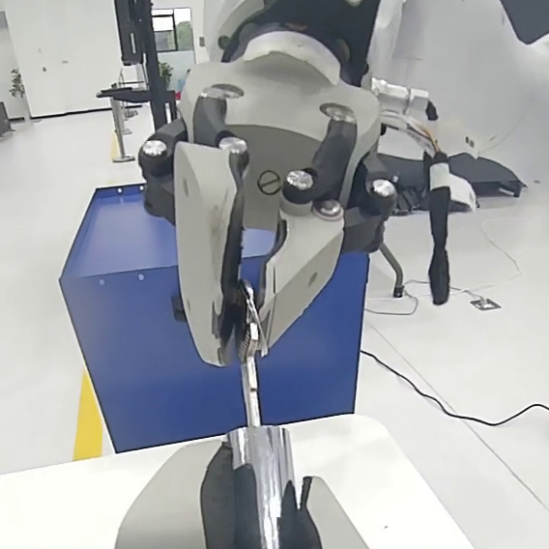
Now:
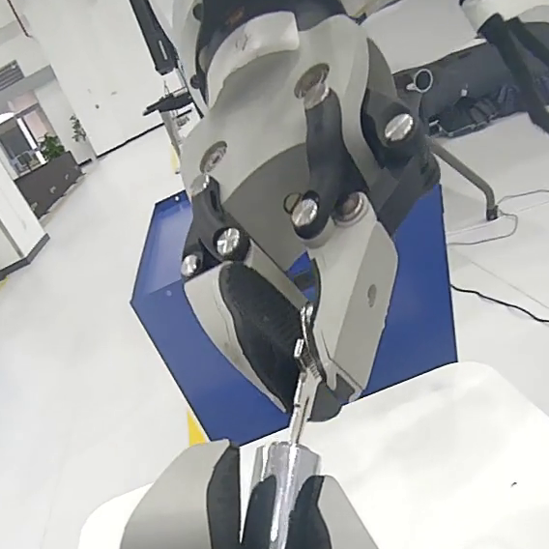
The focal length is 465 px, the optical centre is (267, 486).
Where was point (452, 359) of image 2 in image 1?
[350, 410]
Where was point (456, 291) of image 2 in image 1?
[362, 351]
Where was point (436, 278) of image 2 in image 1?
[351, 336]
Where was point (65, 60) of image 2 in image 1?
[21, 12]
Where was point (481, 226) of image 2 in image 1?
[388, 300]
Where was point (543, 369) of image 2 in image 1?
[418, 436]
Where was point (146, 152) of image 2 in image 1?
[85, 130]
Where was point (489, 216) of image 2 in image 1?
[395, 293]
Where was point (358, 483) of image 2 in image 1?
hidden
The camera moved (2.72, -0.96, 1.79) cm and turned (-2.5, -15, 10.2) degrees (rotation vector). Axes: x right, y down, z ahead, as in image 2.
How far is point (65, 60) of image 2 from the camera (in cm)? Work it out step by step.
In image 1: (21, 12)
Lens distortion: too large to triangulate
Depth ≈ 546.5 cm
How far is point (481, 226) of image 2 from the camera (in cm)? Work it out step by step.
In image 1: (388, 300)
Lens distortion: too large to triangulate
Depth ≈ 220.3 cm
